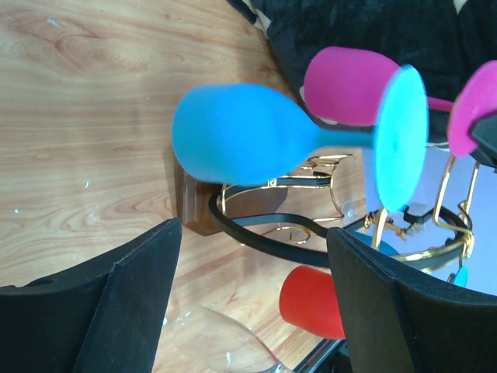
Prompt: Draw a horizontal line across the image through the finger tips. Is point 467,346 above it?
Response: no

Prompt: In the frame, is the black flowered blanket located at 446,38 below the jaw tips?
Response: no

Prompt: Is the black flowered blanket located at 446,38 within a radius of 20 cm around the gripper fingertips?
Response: no

